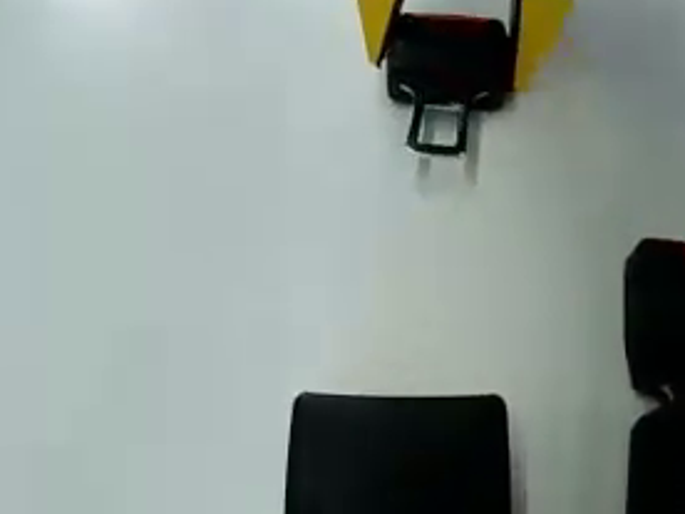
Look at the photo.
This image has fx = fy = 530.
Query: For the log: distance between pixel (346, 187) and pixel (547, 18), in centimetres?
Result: Looks like 11.2 cm.
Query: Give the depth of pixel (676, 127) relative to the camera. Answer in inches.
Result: Its depth is about 7.9 in.
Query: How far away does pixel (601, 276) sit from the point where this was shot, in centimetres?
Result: Roughly 16.3 cm.
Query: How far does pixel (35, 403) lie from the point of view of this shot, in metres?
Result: 0.162 m or so.
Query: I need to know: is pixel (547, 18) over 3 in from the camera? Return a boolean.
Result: True
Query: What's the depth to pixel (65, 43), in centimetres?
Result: It's about 31.2 cm away.
